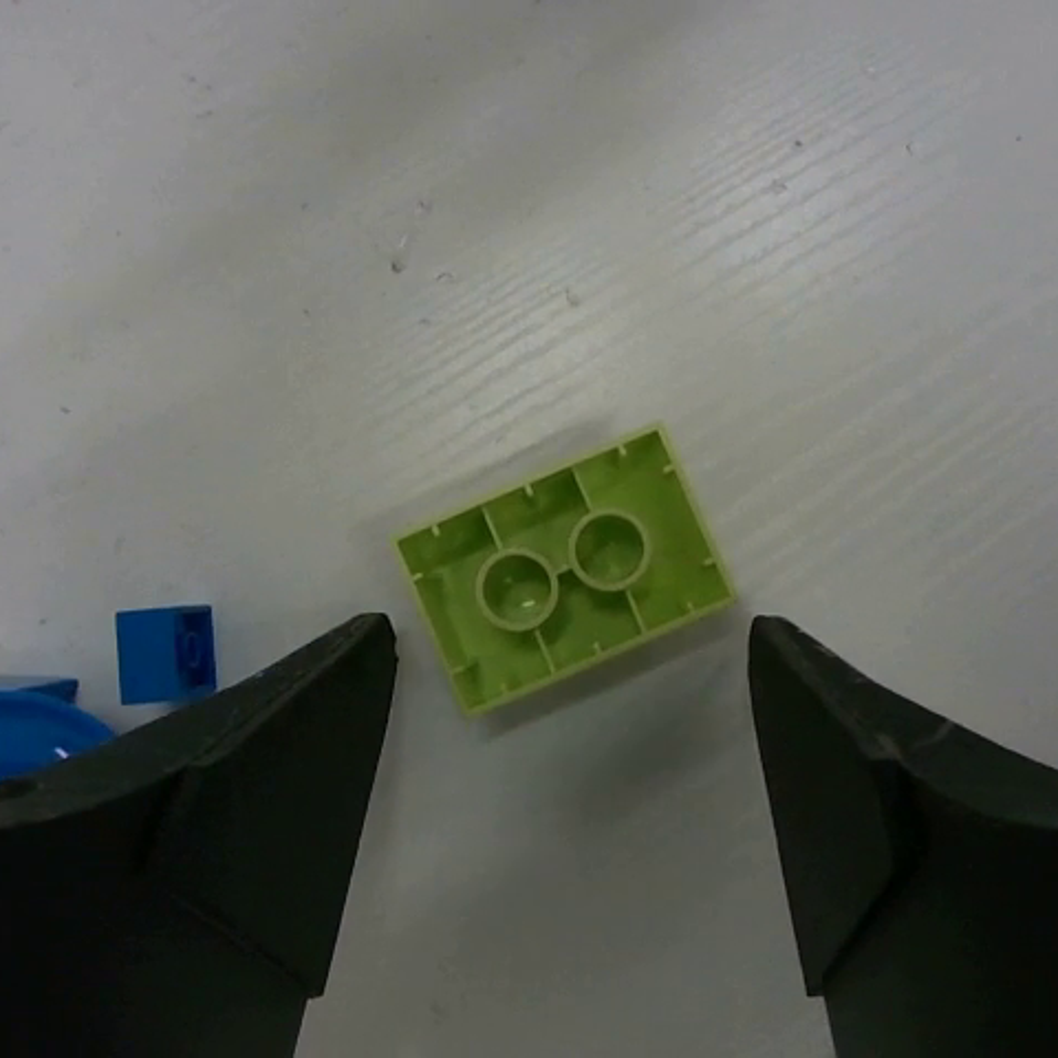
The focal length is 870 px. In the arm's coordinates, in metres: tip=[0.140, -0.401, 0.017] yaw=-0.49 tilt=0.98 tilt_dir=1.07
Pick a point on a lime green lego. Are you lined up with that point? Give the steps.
Lime green lego: at (583, 563)
Going straight down, the gripper lands at: (582, 635)
Gap right in the picture ~ 0.001 m
Gap up in the picture ~ 0.012 m
Picture right, in the arm's axes = (cos(yaw), sin(yaw)) = (cos(-0.49), sin(-0.49)) = (0.882, -0.471)
Picture up, in the arm's axes = (-sin(yaw), cos(yaw)) = (0.471, 0.882)
Move = gap right * picture right + gap up * picture up = 0.001 * (0.882, -0.471) + 0.012 * (0.471, 0.882) = (0.007, 0.010) m
New position = tip + move = (0.140, -0.401) + (0.007, 0.010) = (0.147, -0.391) m
Distance to move = sqrt(0.007**2 + 0.010**2) = 0.012 m
Lined up (within 0.02 m)? 0.012 < 0.02, so yes
